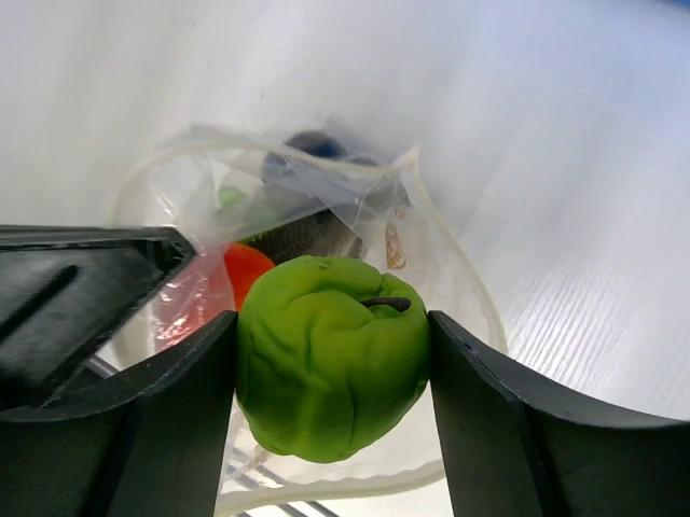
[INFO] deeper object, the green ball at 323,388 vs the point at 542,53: The point at 542,53
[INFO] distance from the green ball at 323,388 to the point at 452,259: 206 millimeters
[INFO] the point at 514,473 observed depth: 74 millimeters
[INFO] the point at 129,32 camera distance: 355 millimeters
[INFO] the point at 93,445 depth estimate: 56 millimeters
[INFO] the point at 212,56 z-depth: 337 millimeters
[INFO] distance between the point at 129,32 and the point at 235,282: 268 millimeters
